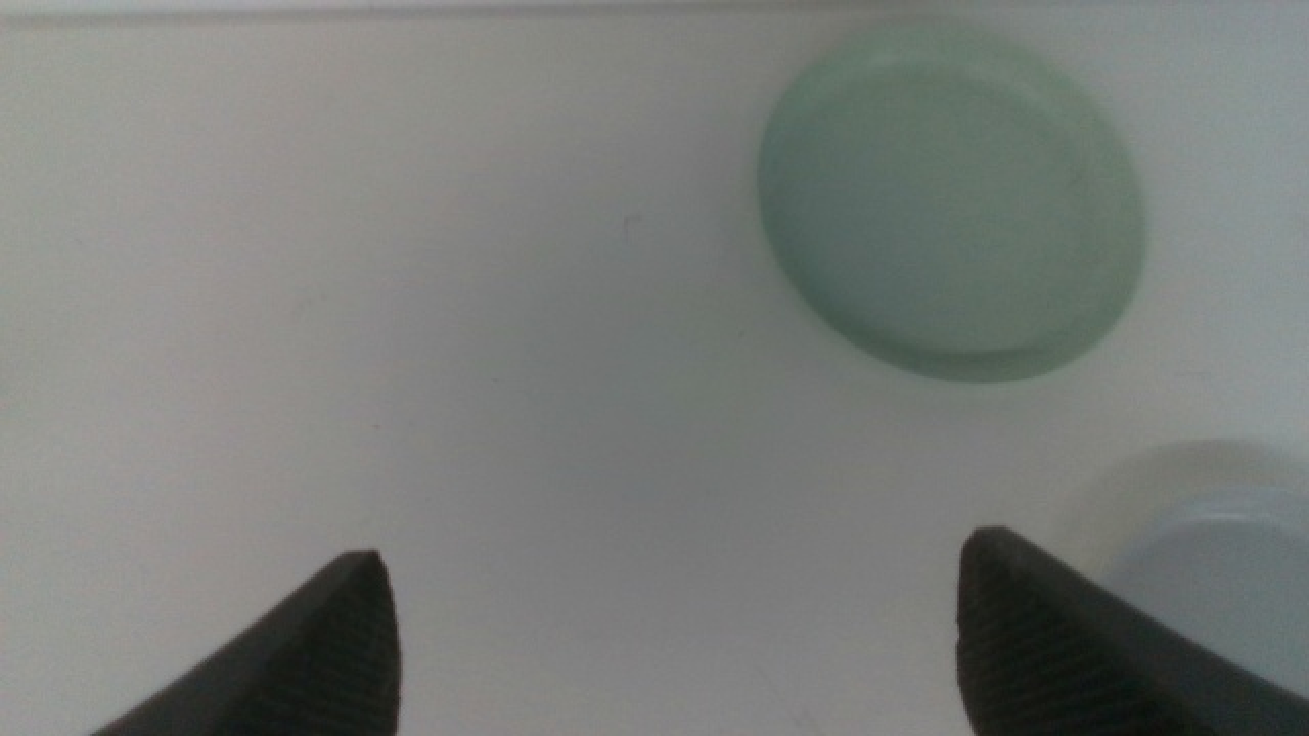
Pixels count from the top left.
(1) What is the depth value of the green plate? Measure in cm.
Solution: 45.5
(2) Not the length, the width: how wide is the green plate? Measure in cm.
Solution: 19.3
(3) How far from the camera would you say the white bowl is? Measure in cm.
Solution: 41.4
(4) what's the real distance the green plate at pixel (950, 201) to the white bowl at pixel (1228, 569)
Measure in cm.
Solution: 20.8
